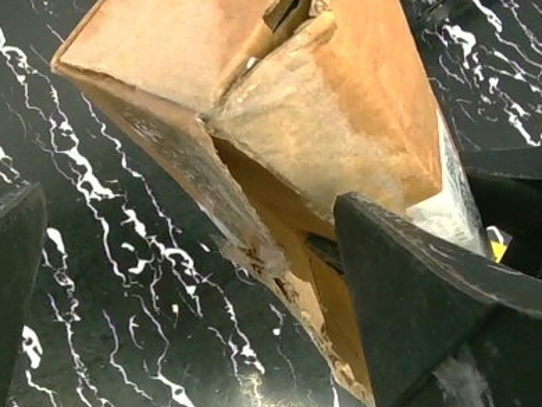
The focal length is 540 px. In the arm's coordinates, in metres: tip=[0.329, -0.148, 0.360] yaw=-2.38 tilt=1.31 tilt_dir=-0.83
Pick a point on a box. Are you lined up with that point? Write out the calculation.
Box: pixel (248, 50)
Going straight down, the gripper lands at: (192, 198)
Offset right in the image ≈ 0.009 m
Offset up in the image ≈ 0.022 m
Image right, in the arm's axes = (cos(yaw), sin(yaw)) = (cos(-2.38), sin(-2.38)) = (-0.724, -0.690)
Image up, in the arm's axes = (-sin(yaw), cos(yaw)) = (0.690, -0.724)
Move = offset right × image right + offset up × image up = 0.009 × (-0.724, -0.690) + 0.022 × (0.690, -0.724) = (0.009, -0.022) m
New position = tip + move = (0.329, -0.148) + (0.009, -0.022) = (0.338, -0.170) m
Length of the move = √(0.009² + (-0.022)²) = 0.024 m
Lined up (within 0.02 m)? 0.024 ≥ 0.02, so no
